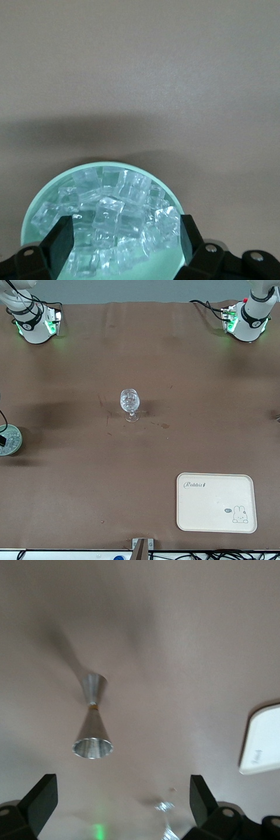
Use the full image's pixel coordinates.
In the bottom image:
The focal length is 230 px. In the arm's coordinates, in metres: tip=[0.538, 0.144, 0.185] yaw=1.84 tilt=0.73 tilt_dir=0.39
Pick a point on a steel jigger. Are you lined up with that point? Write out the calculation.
Steel jigger: pixel (92, 726)
Spot straight below the gripper: (111, 642)
Gap right in the image ≈ -0.034 m
Gap up in the image ≈ -0.059 m
Image right, in the arm's axes = (cos(yaw), sin(yaw)) = (cos(1.84), sin(1.84)) = (-0.266, 0.964)
Image up, in the arm's axes = (-sin(yaw), cos(yaw)) = (-0.964, -0.266)
Move = gap right * image right + gap up * image up = -0.034 * (-0.266, 0.964) + (-0.059) * (-0.964, -0.266) = (0.066, -0.017) m
Goal = tip + move = (0.538, 0.144) + (0.066, -0.017) = (0.604, 0.127) m
Distance to move = sqrt(0.066^2 + (-0.017)^2) = 0.068 m
Lined up (within 0.02 m)? 0.068 >= 0.02, so no
